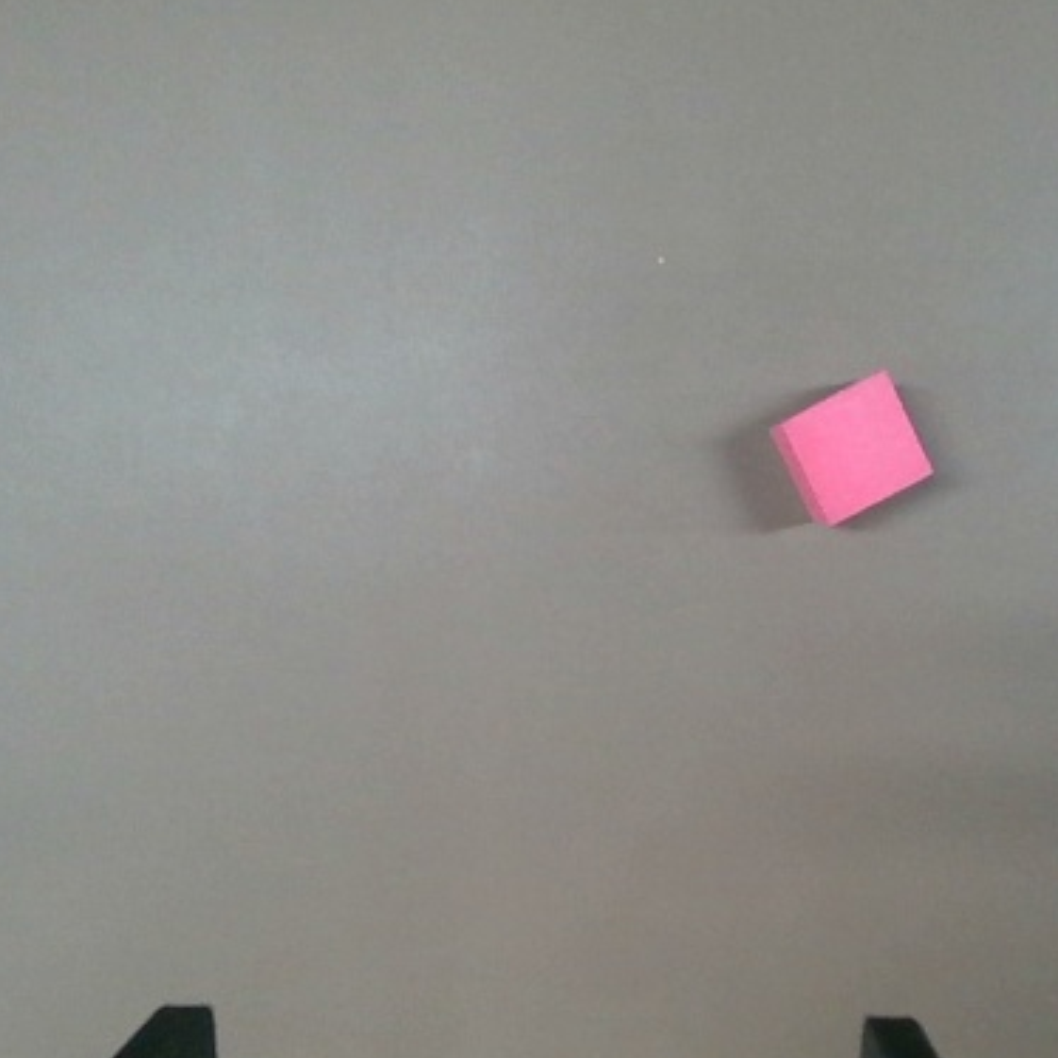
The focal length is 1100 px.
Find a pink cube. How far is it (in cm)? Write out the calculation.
Pixel: (855, 454)
Edge pixels: (793, 480), (910, 421)
Apparent size = √((910 - 793)² + (480 - 421)²) = 131 px
Real size ≈ 6.6 cm
Distance = focal length × real size / apparent size = 1100 × 6.6 / 131 = 55.4 cm
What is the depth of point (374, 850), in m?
0.678
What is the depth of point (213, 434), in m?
0.639
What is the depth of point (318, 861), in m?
0.682
